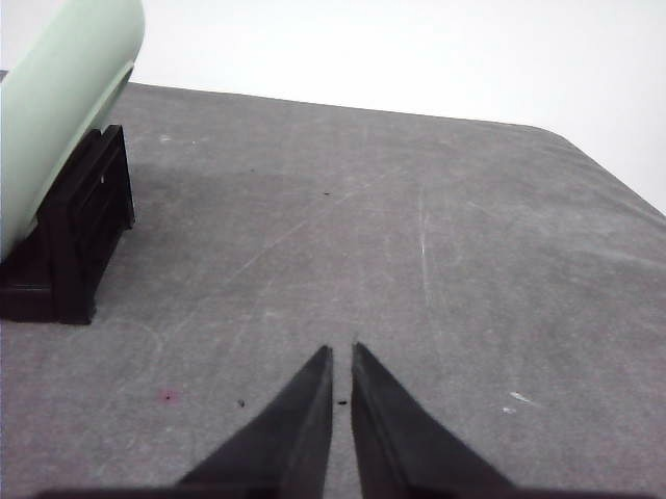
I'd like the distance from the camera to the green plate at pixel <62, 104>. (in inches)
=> 8 inches.
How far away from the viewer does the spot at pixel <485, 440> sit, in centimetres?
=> 24 centimetres.
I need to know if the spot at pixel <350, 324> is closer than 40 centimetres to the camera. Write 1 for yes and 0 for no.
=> 1
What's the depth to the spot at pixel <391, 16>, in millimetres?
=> 627 millimetres.
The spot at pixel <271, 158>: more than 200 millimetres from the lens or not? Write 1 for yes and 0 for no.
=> 1
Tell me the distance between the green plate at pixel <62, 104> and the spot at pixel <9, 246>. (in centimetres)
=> 8 centimetres.
